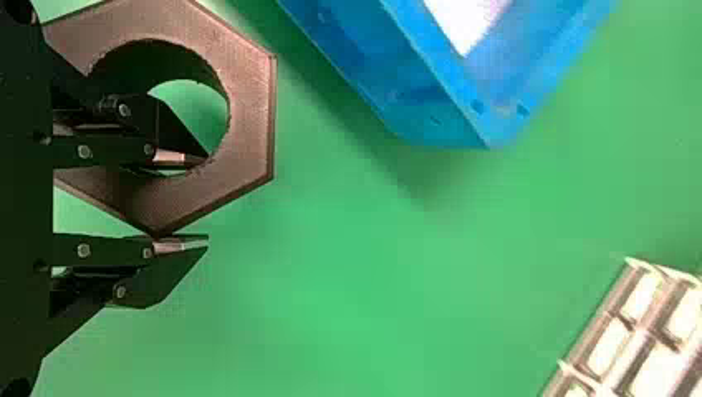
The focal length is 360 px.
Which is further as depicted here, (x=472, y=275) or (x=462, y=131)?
(x=472, y=275)

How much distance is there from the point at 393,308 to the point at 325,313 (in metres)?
0.065

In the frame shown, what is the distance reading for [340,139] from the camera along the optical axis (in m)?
0.285

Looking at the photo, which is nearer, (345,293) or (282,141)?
(282,141)

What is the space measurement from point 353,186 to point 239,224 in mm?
95

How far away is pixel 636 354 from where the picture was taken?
38.2 cm

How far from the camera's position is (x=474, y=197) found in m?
0.343

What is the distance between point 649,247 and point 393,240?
15.16 inches

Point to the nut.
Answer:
(252, 108)

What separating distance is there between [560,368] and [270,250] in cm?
38.7

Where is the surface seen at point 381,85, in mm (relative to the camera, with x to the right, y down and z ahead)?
(20, -80, 246)

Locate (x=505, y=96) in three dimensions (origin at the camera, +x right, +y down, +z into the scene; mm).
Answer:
(94, -64, 218)

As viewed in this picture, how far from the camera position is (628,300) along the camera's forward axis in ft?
1.364

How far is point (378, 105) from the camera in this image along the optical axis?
258 millimetres

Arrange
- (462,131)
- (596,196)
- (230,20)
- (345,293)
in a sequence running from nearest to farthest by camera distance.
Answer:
(462,131)
(230,20)
(345,293)
(596,196)

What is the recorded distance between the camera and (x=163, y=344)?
262mm

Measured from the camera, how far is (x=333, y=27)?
240mm

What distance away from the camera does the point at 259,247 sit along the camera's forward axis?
27.5 centimetres
